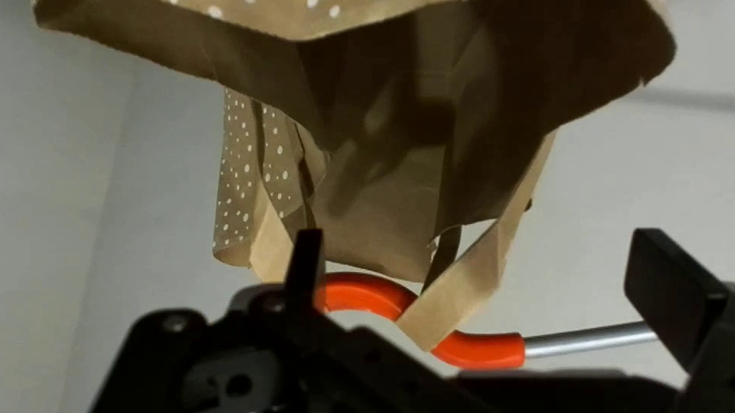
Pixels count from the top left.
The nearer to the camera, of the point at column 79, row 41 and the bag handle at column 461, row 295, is the bag handle at column 461, row 295.
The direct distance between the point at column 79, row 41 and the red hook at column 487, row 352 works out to 140.5 centimetres.
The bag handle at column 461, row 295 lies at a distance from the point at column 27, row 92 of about 130.4 centimetres.
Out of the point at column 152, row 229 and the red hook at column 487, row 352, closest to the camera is the red hook at column 487, row 352.
